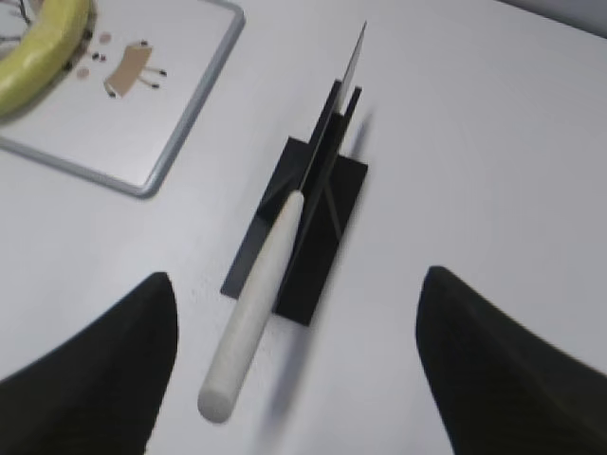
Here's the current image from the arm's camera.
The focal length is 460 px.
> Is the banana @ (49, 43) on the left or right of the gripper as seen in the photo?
left
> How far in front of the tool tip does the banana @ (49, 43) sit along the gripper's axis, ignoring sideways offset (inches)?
roughly 13.4 in
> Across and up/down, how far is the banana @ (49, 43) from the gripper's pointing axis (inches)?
8.4 in left; 1.4 in up
